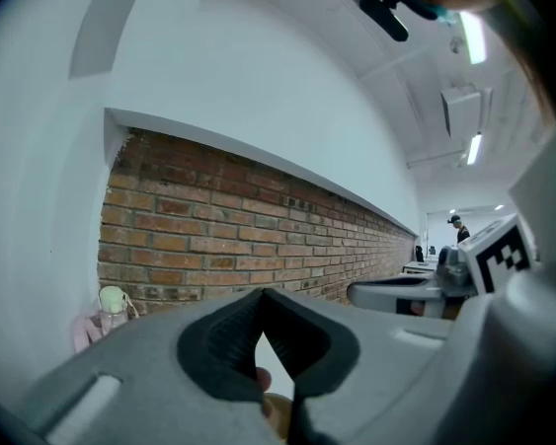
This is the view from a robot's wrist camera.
- Ranking the spot at pixel (282, 112) and the spot at pixel (160, 272) by distance from the camera, which comes out farther?
= spot at pixel (282, 112)
- Which of the spot at pixel (197, 210) or the spot at pixel (361, 188) is the shorter distance from the camera?
= spot at pixel (197, 210)
- quick check: the spot at pixel (196, 144) or the spot at pixel (344, 288) closer to cam?
= spot at pixel (196, 144)
- distance from the spot at pixel (344, 288) to the spot at pixel (361, 188)? (in cm)
= 70.5
- How far apart are the spot at pixel (282, 112) and the spot at pixel (160, 272) in real space, point to point? (in cm)
= 72.9
